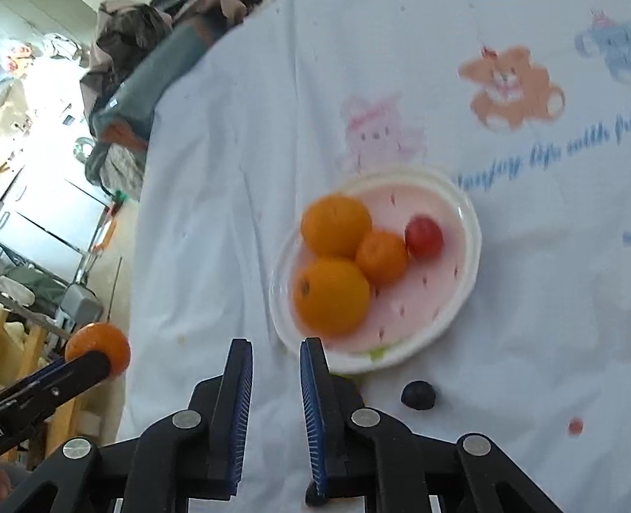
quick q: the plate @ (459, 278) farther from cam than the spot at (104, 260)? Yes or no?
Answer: No
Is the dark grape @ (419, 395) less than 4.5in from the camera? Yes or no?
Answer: No
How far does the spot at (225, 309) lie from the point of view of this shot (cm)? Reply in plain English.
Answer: The z-distance from the camera to the spot at (225, 309) is 36.8cm.
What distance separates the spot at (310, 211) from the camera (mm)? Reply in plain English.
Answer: The range from the camera to the spot at (310, 211) is 331mm.
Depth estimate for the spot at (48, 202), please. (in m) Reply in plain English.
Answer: From the viewpoint of this photo, the spot at (48, 202) is 2.075m away.
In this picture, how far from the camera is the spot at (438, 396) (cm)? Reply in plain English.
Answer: In camera coordinates, the spot at (438, 396) has a depth of 22.8cm.
